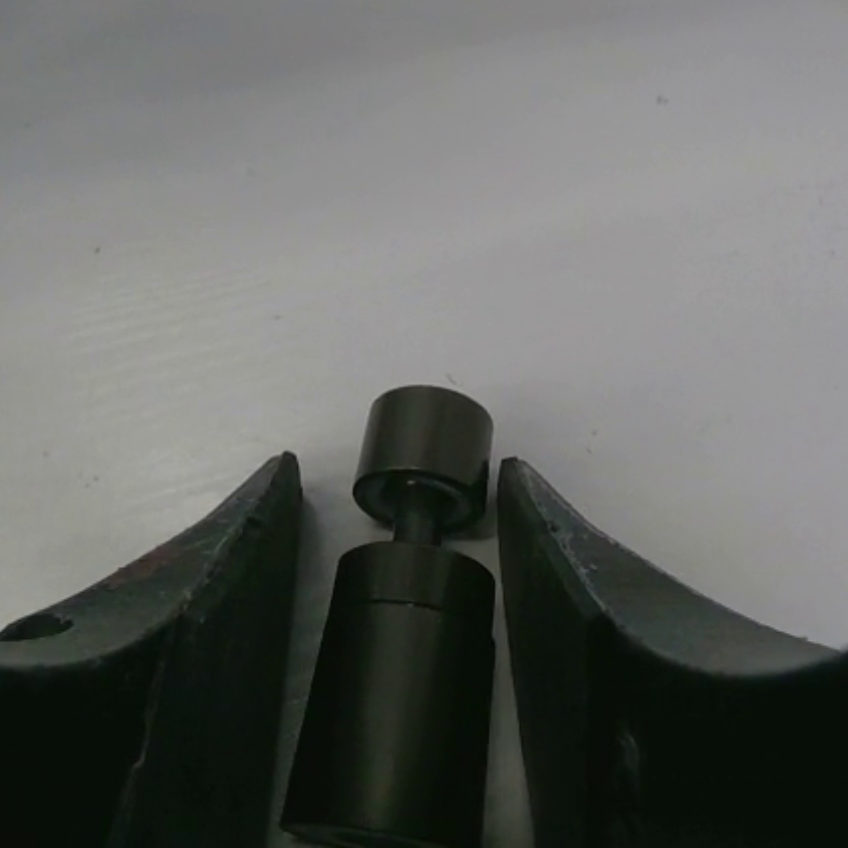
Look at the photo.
(1) Are my fingertips within 0.04m of the black ribbed plastic cylinder @ (389, 762)?
Solution: No.
